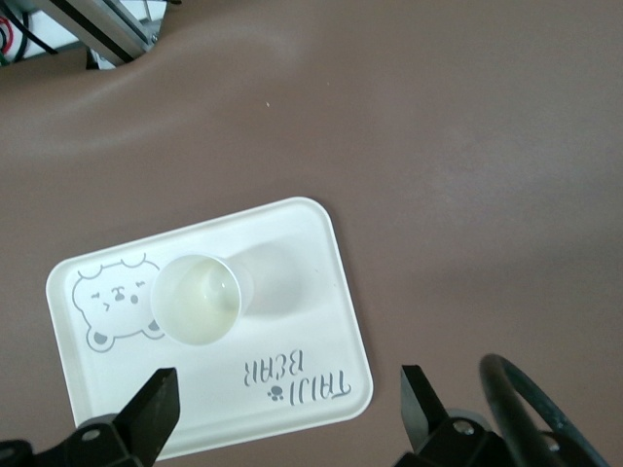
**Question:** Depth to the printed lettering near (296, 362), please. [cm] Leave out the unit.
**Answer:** 37.7

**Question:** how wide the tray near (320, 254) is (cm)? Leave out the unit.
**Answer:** 31.6

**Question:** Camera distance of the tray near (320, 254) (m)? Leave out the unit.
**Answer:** 0.377

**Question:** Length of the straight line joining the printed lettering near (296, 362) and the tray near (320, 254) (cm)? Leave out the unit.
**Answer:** 11.1

